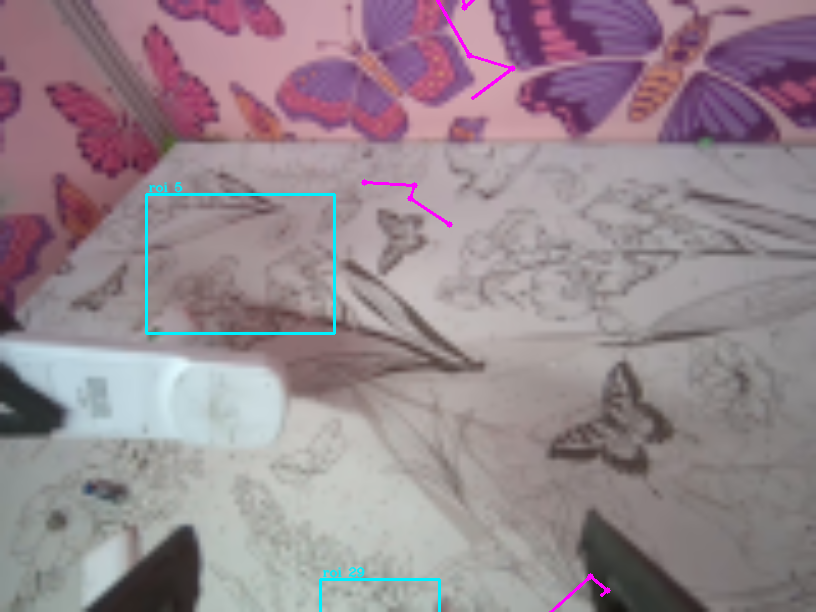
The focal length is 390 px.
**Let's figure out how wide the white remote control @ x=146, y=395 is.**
5.4 centimeters

